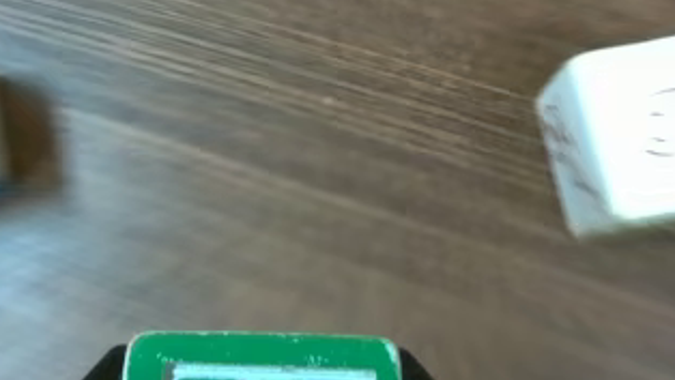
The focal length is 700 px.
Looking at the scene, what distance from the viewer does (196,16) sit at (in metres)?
0.164

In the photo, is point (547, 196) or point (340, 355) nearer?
point (340, 355)

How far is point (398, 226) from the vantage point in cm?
15.4

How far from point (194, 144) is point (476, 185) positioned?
0.208ft

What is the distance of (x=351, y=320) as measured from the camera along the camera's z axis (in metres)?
0.151

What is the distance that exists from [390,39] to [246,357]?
10.3 cm

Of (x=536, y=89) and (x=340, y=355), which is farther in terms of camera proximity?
(x=536, y=89)

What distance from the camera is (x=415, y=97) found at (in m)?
0.159

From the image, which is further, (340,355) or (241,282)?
(241,282)

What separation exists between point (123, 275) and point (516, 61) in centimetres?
10.0

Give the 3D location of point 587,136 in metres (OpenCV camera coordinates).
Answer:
(0.044, -0.010, 0.128)

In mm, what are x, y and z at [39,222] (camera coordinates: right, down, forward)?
(-68, 8, 155)

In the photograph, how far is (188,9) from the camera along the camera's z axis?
16.4cm

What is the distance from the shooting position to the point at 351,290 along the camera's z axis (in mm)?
152

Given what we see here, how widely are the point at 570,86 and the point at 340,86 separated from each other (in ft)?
0.168

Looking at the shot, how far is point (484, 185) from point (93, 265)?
88 mm

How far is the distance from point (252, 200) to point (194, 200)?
1.3cm

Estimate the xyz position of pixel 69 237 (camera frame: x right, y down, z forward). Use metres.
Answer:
(-0.061, 0.011, 0.154)

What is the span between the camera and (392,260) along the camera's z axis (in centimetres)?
15.3

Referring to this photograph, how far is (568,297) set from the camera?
0.152m

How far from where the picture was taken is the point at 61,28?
6.44 inches
